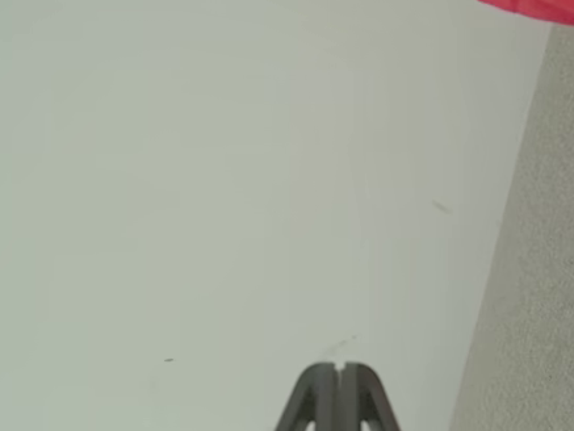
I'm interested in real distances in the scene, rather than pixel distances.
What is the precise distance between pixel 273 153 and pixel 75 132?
0.135 meters

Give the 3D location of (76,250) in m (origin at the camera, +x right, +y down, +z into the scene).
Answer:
(-0.148, 0.026, 0.478)

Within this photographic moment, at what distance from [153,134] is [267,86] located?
3.34 inches

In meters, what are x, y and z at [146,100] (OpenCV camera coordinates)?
(-0.093, -0.076, 0.461)

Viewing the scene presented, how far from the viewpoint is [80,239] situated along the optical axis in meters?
0.477

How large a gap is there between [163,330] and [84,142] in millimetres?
144

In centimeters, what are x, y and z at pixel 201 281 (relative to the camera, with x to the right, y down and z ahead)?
(-6.2, 4.9, 48.2)

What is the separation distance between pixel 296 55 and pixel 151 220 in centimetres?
15.2

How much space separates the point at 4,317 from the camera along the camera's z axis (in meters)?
0.488

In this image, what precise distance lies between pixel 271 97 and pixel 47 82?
148 mm

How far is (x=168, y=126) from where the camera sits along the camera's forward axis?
46.3 cm

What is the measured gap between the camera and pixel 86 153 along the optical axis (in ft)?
1.535

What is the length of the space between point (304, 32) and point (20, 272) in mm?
262

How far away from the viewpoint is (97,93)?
0.461m

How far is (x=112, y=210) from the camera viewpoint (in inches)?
18.64

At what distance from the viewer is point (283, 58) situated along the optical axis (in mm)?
460

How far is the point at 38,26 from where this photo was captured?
0.456 metres

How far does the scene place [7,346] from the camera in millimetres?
491
